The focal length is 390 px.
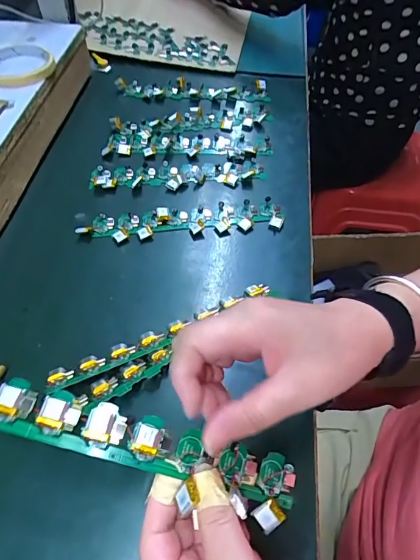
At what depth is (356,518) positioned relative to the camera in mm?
356

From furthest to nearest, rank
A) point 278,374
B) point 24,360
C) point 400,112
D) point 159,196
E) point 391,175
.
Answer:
point 391,175
point 400,112
point 159,196
point 24,360
point 278,374

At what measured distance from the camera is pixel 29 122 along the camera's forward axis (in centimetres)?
48.9

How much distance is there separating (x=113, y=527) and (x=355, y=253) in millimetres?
555

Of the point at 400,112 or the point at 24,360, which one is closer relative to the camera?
the point at 24,360

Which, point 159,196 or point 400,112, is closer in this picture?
point 159,196

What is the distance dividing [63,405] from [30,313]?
185 millimetres

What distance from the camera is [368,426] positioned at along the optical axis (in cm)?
42.1

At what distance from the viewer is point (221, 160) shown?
54.0 cm

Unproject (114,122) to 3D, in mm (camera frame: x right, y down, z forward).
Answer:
(-132, -217, 568)

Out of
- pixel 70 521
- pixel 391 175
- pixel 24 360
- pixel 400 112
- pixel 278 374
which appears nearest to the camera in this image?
pixel 278 374

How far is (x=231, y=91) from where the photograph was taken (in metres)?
0.630

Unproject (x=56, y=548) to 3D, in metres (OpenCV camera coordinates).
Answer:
(-0.109, 0.191, 0.267)

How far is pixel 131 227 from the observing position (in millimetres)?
456

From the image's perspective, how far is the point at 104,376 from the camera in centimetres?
33.8

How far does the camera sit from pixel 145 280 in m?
0.415

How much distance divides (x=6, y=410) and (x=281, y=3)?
2.448 ft

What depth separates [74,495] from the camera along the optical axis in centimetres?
28.7

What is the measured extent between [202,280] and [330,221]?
0.614 m

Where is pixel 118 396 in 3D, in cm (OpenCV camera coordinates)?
(-7.6, 9.8, 32.2)

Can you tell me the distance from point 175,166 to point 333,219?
53.2 centimetres

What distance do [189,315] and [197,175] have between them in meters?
0.206

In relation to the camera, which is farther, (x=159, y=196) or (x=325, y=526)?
(x=159, y=196)
